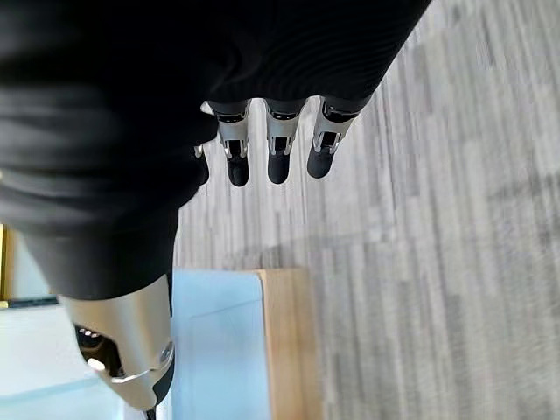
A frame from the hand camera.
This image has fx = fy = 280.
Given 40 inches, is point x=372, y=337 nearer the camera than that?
yes

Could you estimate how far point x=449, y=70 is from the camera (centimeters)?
52.2 centimeters

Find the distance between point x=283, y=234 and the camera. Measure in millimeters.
803 millimeters

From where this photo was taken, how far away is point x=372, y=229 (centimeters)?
61.5 centimeters

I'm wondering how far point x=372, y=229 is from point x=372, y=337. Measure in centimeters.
23.6 centimeters

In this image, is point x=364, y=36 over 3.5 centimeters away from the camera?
yes

